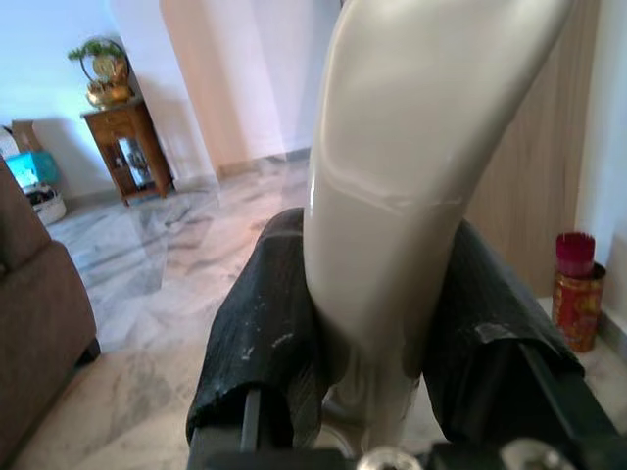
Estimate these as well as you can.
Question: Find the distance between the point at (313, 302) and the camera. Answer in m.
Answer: 0.069

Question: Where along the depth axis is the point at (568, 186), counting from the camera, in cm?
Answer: 100.9

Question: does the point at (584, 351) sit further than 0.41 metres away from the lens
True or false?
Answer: True.

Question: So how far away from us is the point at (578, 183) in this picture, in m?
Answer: 1.005

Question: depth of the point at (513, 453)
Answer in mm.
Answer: 81

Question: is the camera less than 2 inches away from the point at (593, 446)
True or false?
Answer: False.

